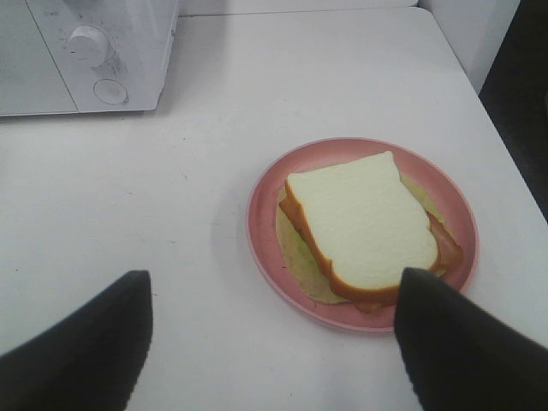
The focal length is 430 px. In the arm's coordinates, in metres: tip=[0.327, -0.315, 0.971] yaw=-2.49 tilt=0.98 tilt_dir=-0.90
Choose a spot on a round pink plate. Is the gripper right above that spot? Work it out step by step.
Round pink plate: pixel (266, 244)
Where the gripper would land: below the picture
Gap right in the picture ≈ -0.005 m
Gap up in the picture ≈ 0.146 m
Picture right, in the arm's axes = (cos(yaw), sin(yaw)) = (cos(-2.49), sin(-2.49)) = (-0.795, -0.606)
Picture up, in the arm's axes = (-sin(yaw), cos(yaw)) = (0.606, -0.795)
Move = gap right · picture right + gap up · picture up = -0.005 · (-0.795, -0.606) + 0.146 · (0.606, -0.795) = (0.092, -0.113) m
Goal = tip + move = (0.327, -0.315) + (0.092, -0.113) = (0.419, -0.428) m
Length of the move = √(0.092² + (-0.113)²) = 0.146 m
Lined up (within 0.02 m)? 0.146 ≥ 0.02, so no
